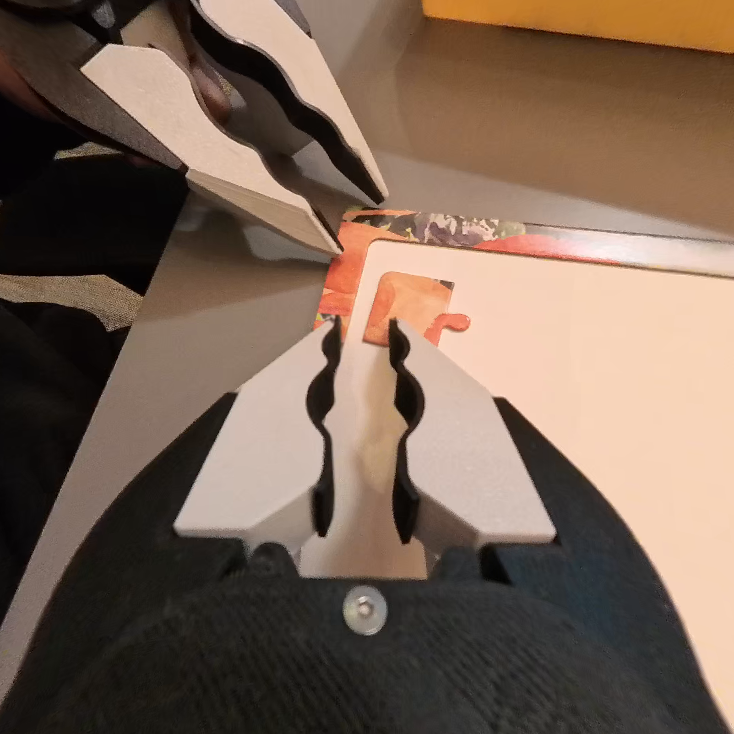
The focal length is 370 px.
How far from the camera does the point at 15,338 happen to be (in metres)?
0.236

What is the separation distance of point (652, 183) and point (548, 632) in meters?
0.178

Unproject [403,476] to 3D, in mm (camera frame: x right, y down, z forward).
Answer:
(8, 22, 75)

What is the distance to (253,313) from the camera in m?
0.174

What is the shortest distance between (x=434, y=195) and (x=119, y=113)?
12.4 centimetres

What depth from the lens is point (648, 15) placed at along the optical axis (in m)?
0.152

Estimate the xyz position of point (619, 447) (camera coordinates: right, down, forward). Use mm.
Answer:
(90, 28, 132)

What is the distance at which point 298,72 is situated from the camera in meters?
0.138

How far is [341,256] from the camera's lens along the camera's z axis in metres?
0.171

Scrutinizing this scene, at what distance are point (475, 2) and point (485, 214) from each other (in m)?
0.112

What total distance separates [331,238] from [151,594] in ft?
0.443

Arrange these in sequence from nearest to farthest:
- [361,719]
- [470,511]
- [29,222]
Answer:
[361,719]
[470,511]
[29,222]

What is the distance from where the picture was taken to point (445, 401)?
3.64 inches

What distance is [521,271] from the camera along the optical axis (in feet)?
0.503

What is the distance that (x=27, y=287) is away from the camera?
1.134 metres

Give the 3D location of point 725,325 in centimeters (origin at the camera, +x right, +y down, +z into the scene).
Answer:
(13.1, -1.5, 13.4)

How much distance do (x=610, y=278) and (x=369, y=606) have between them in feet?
0.494

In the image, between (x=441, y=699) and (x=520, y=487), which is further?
(x=520, y=487)

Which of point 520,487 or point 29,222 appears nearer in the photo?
point 520,487

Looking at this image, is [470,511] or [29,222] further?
[29,222]

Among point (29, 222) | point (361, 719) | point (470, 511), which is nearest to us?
point (361, 719)

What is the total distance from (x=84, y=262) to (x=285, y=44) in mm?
202

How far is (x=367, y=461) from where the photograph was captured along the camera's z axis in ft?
0.487
